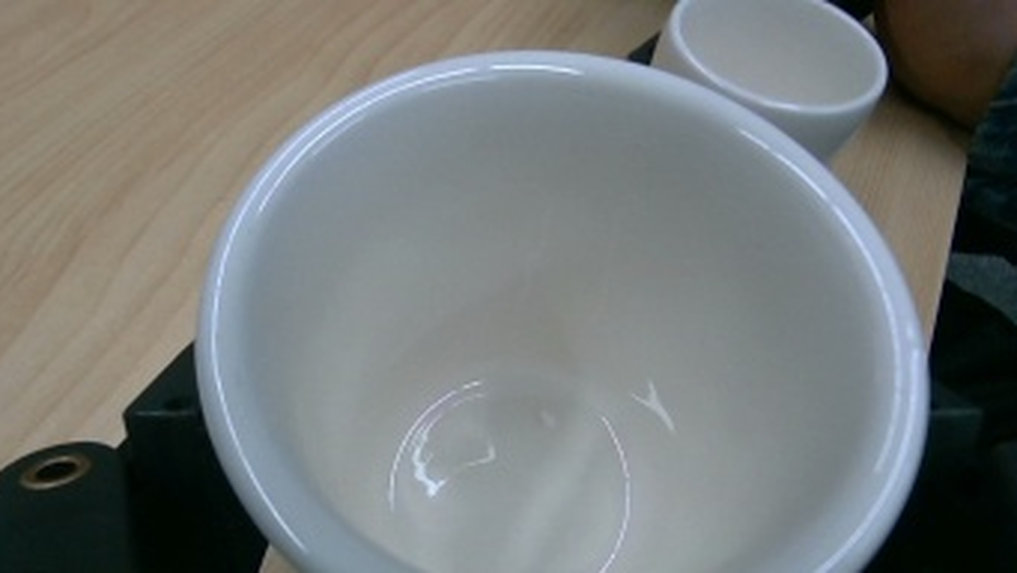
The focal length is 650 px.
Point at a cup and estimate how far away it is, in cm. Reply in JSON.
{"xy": [562, 344], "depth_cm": 11.9}
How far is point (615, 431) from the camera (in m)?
0.117
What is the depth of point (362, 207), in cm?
9.3
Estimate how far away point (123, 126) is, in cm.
23.9
